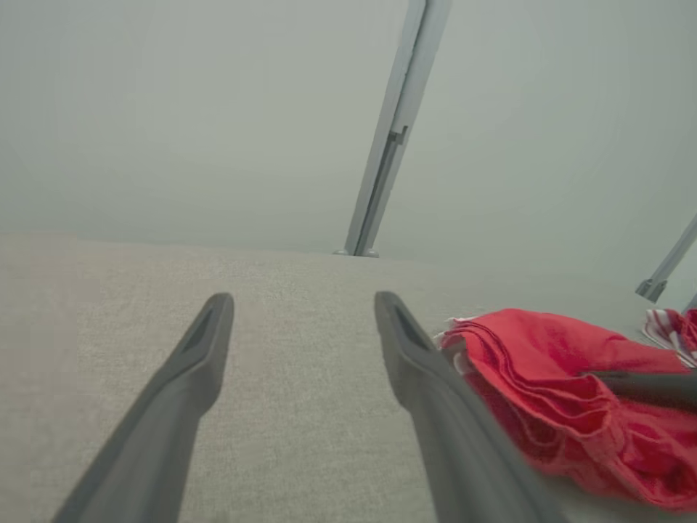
- Where along the depth axis is the surface at <632, 21>, counting from the camera? Tell me briefly.
- Estimated at 28 in.
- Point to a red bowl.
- I don't see a red bowl.
- Along the viewing direction, how far away is the pale metal post @ <388, 137>? Answer in a sentence.
- Its depth is about 27 in.
